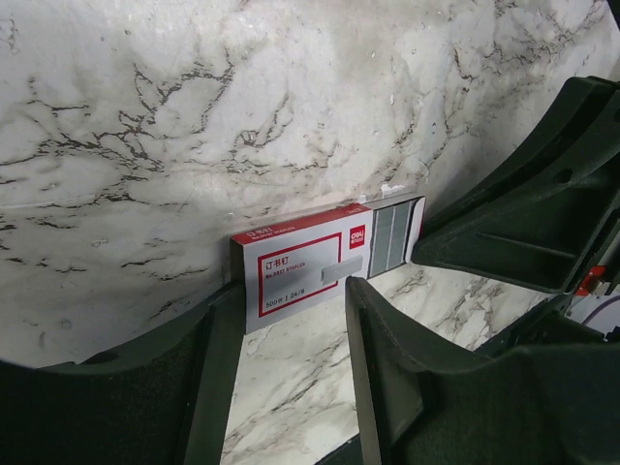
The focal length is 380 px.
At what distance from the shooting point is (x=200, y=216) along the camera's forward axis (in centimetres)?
13.0

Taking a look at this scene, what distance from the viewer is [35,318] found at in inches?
4.23

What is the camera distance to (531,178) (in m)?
0.19

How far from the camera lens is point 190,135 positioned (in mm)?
119

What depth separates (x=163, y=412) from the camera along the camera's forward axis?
0.211ft

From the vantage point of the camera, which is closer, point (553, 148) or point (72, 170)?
point (72, 170)

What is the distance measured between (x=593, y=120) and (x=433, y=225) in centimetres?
9.2

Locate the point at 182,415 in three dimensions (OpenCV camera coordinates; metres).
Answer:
(-0.026, 0.035, 0.075)

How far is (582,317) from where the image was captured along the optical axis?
609mm

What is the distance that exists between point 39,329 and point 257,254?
0.228 ft

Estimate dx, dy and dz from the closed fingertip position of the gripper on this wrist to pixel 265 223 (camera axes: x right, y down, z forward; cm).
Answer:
(-1.2, -2.4, 0.1)

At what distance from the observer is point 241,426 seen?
18.2 centimetres

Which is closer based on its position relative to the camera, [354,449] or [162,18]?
[162,18]

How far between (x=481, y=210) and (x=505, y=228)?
0.02m

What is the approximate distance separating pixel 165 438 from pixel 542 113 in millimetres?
325

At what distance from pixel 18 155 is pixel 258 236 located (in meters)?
0.07

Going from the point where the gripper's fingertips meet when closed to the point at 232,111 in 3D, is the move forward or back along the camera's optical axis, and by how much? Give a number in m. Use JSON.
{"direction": "back", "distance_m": 0.024}

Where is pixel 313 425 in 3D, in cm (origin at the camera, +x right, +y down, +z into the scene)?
(0.0, 11.1, 22.3)

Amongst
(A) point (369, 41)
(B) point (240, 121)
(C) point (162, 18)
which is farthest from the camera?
(A) point (369, 41)

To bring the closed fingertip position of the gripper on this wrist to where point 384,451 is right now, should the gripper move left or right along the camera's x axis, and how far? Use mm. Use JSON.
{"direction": "right", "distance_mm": 22}

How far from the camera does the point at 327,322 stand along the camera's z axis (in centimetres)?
19.8

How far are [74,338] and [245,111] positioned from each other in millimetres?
91

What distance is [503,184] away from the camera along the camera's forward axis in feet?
0.66

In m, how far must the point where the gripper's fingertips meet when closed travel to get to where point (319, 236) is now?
0.02

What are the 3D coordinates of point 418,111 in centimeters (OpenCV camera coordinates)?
(5.2, -6.3, 18.8)

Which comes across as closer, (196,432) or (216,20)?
(196,432)

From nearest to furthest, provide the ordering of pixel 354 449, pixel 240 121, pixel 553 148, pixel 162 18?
pixel 162 18
pixel 240 121
pixel 553 148
pixel 354 449
